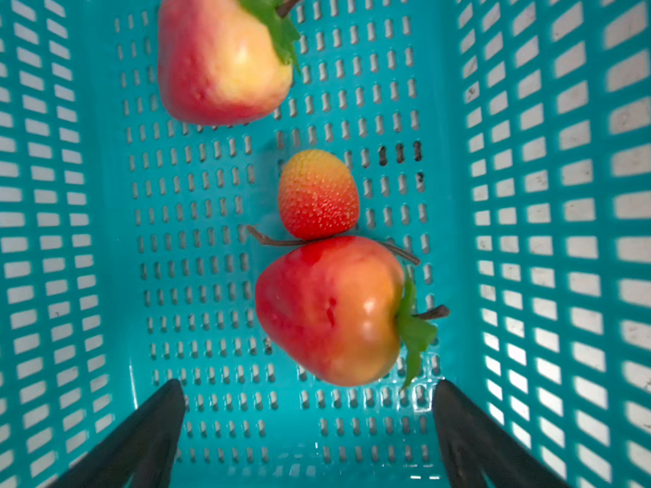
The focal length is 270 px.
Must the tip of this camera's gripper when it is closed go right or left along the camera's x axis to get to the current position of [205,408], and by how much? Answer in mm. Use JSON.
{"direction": "left", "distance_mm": 66}

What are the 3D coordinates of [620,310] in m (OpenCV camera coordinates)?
(0.080, 0.017, 0.079)

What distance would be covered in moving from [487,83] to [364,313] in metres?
0.100

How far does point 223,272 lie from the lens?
155 millimetres

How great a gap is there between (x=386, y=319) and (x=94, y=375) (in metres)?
0.161

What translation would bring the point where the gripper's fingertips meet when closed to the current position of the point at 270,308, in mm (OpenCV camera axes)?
(-20, -22, 32)

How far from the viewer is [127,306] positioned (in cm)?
15.8

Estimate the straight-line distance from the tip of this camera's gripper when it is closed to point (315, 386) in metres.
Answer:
0.065

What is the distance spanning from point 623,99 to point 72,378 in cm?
23.6

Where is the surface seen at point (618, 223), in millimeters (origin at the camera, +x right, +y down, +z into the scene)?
(77, -5, 77)

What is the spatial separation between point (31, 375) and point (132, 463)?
0.334ft

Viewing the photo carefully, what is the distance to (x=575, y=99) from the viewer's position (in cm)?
8.3

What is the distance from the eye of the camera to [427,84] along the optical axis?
0.465 feet

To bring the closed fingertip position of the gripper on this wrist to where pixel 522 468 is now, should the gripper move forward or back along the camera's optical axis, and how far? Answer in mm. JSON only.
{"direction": "back", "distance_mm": 31}

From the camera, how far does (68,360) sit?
0.134 m

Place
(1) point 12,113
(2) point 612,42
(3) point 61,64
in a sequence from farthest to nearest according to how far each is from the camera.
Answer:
1. (3) point 61,64
2. (1) point 12,113
3. (2) point 612,42

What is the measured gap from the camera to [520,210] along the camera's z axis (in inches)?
4.22

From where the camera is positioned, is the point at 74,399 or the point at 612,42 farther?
the point at 74,399

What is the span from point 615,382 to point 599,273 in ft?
0.094

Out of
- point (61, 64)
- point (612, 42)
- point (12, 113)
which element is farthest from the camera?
point (61, 64)

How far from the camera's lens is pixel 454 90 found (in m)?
0.133

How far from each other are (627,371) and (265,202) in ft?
0.479

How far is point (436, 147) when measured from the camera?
0.142m

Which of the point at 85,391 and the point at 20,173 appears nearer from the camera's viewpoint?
the point at 20,173

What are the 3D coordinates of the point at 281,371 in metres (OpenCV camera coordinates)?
(-0.026, 0.068, 0.156)

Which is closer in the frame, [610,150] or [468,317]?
[610,150]

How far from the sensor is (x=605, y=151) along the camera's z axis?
0.078 metres
